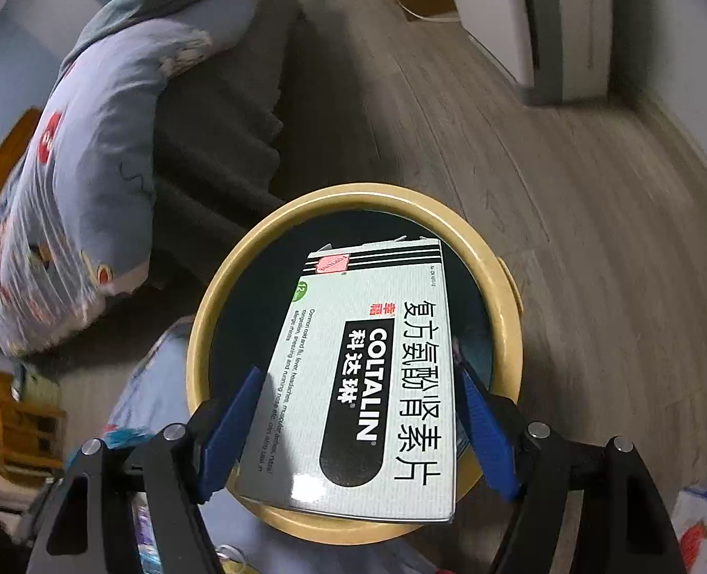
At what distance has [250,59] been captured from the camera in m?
0.53

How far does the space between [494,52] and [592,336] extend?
2.037 feet

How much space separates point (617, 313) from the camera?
12.84 inches

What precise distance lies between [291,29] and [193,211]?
1531 mm

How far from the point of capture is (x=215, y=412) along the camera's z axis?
0.270 ft

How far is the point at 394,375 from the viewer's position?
0.10 metres

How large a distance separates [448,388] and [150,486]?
0.09 meters

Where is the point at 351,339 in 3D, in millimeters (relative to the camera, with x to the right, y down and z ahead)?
(-1, 20, 118)

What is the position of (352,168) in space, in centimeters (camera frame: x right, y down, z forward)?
(-0.2, -24.4, 61.8)

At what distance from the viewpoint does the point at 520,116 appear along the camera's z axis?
49.9 cm

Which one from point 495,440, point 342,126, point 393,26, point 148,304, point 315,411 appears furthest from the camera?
point 393,26

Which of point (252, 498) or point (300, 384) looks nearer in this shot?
point (252, 498)

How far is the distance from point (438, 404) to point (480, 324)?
103mm

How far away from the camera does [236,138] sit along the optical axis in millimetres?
426

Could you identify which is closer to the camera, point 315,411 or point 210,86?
point 315,411

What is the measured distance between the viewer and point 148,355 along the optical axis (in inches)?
12.62

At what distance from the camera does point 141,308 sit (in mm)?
774

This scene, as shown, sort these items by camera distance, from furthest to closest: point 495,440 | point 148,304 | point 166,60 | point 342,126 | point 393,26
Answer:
point 393,26 → point 148,304 → point 342,126 → point 166,60 → point 495,440

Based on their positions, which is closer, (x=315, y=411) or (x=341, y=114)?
(x=315, y=411)

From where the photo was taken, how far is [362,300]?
0.431 feet

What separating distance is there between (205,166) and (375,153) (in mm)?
372

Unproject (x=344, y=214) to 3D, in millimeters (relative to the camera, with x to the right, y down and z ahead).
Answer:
(-8, -58, 248)

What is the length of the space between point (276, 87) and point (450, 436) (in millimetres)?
792
